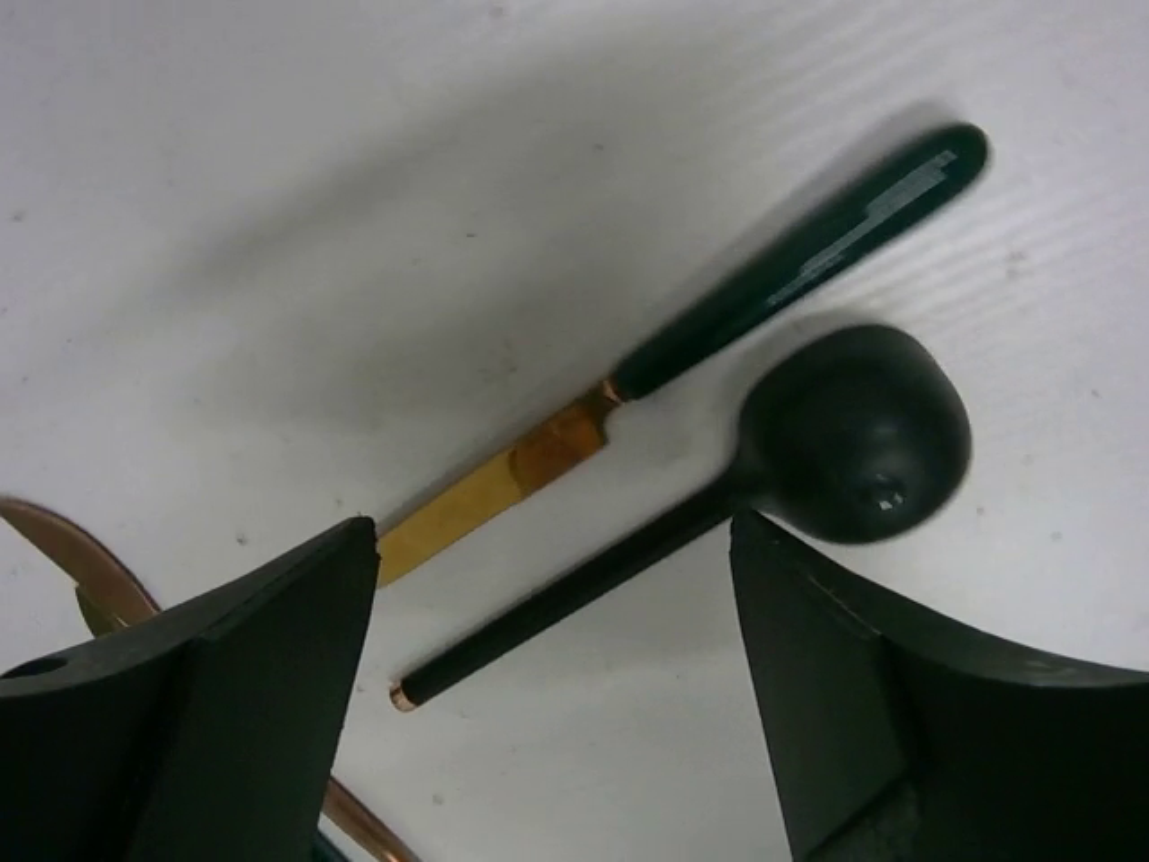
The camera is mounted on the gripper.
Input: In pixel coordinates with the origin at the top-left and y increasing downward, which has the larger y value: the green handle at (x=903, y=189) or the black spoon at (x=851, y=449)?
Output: The black spoon.
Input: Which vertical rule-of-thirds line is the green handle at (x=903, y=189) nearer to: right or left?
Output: Right.
